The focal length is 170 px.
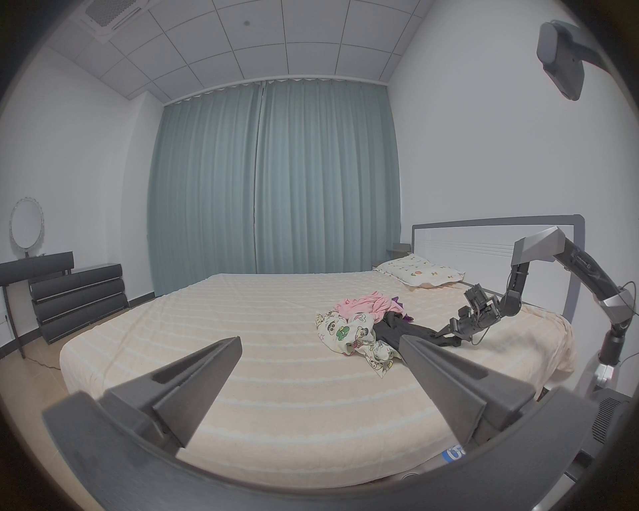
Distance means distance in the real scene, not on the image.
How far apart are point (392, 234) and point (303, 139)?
1.534 meters

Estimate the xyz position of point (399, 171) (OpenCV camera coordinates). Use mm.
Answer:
(980, -1001, 1838)

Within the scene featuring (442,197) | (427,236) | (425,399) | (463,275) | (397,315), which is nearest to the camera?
(425,399)

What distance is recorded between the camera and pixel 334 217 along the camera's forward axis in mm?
1887

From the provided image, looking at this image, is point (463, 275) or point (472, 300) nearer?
point (472, 300)

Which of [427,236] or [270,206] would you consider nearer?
[427,236]

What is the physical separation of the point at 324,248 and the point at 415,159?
4.472 feet

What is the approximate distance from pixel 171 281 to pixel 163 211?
37.01 inches

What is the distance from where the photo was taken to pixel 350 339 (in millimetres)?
439

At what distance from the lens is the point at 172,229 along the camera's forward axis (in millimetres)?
1784

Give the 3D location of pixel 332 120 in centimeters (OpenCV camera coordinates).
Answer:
(16.8, -162.6, 176.1)

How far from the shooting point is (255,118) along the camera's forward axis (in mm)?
1694

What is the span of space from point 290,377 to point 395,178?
7.177 ft

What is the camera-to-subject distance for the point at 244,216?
1.824m

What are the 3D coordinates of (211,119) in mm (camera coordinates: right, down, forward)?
(-1383, -1758, 1652)

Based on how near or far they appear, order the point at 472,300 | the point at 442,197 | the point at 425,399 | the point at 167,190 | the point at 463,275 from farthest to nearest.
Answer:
the point at 167,190
the point at 442,197
the point at 463,275
the point at 472,300
the point at 425,399

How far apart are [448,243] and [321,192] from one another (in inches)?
52.87

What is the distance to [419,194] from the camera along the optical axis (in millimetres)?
1515

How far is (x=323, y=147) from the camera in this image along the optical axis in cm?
179.3

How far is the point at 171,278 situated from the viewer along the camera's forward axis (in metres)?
1.861

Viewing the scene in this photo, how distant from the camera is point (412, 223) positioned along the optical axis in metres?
1.678

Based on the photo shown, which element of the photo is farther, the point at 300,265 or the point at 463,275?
the point at 300,265

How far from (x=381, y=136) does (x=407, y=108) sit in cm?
47.2
